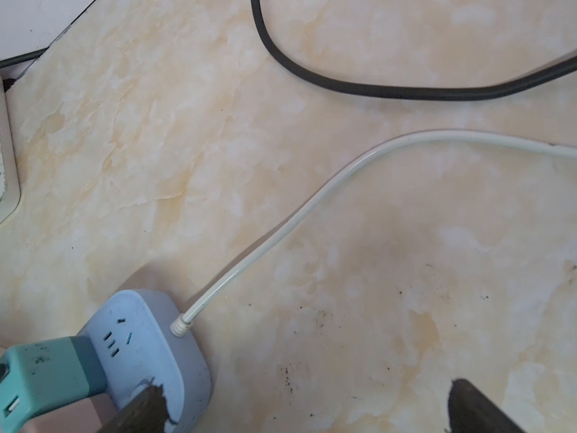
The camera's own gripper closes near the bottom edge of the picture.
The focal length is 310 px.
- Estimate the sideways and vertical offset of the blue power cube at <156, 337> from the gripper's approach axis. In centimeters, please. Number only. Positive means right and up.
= -9.9, -6.4
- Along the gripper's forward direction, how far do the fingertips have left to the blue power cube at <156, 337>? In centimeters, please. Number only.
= 8.7
